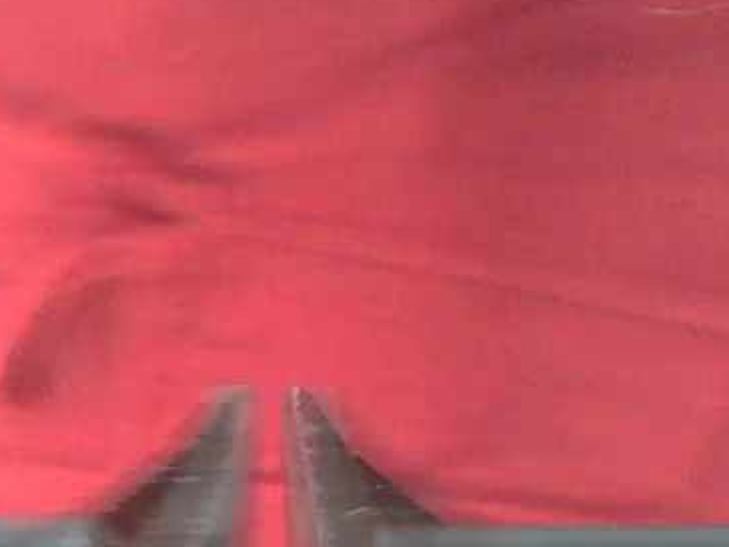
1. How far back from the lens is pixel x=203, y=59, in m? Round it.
0.27
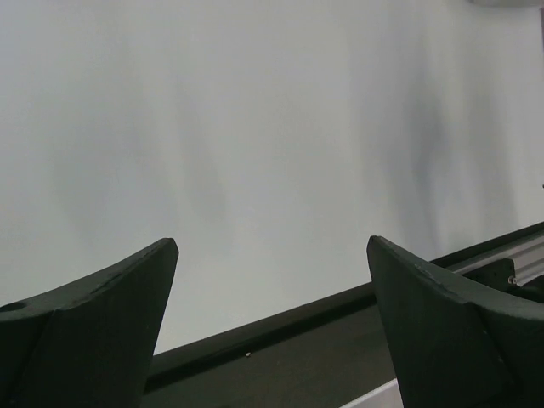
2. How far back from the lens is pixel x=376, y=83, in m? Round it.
0.46
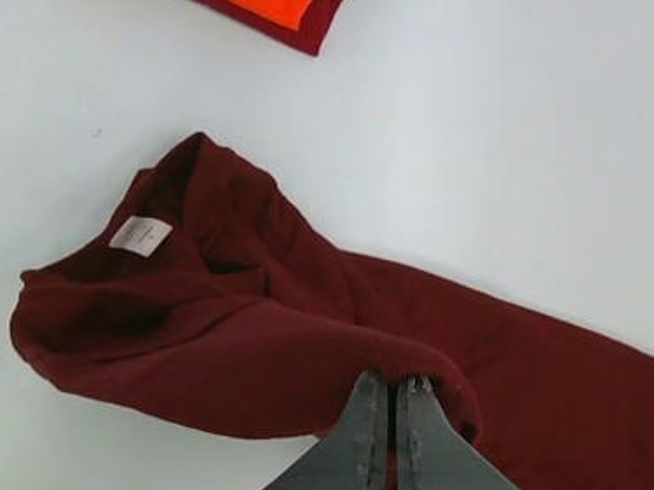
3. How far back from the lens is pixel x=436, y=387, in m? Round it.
0.14
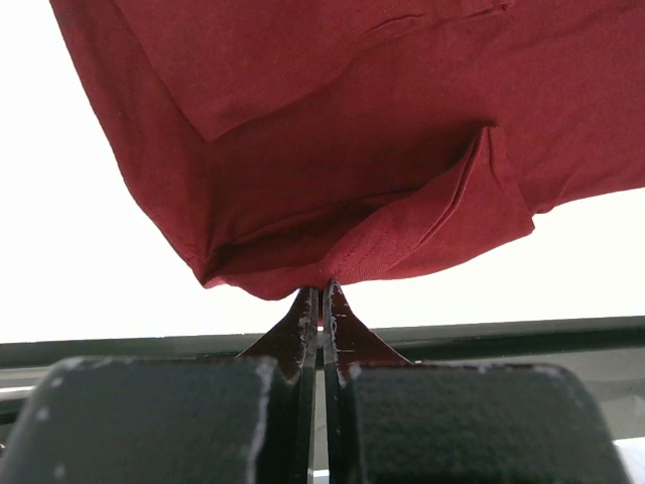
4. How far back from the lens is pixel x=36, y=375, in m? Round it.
0.28
